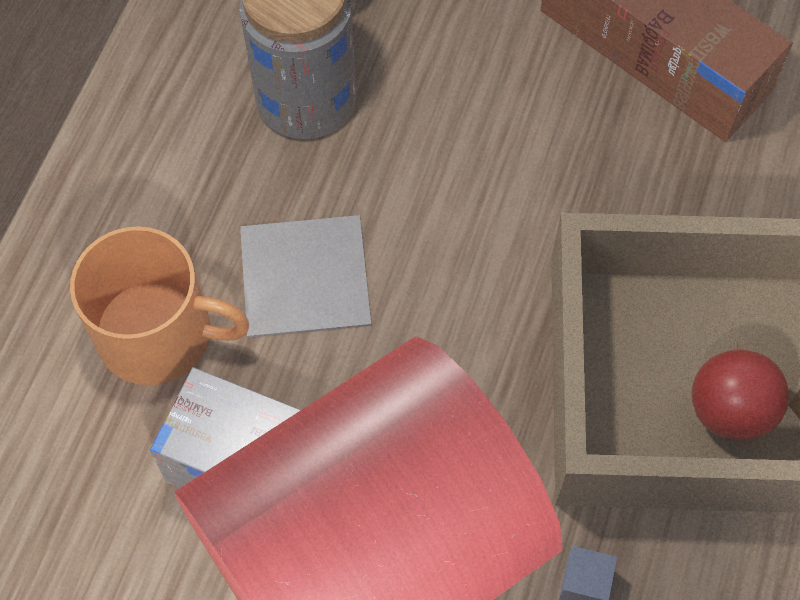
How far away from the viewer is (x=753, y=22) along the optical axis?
109.1cm

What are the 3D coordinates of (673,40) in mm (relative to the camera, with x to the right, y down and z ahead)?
(214, -203, 1084)

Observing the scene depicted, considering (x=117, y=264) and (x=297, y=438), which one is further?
(x=117, y=264)

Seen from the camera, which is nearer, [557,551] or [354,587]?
[354,587]

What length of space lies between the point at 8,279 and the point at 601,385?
46.5 centimetres

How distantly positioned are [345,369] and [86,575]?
0.24 meters

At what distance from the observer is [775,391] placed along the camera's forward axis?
0.97 m

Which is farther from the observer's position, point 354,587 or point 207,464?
point 207,464

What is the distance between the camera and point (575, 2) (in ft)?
3.73

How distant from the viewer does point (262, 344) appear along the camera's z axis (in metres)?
1.06

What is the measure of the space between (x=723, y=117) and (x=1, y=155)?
1.11m

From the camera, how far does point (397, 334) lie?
1.06m

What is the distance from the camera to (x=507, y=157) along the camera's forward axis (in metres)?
1.12

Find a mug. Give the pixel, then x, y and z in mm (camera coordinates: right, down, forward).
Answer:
[142,299], at (-199, 0, 1068)

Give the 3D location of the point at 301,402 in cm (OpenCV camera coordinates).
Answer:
(-7.4, 7.7, 103.6)

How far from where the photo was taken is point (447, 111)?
45.01 inches

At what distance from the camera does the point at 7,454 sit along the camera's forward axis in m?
1.02

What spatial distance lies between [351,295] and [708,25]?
1.157 ft
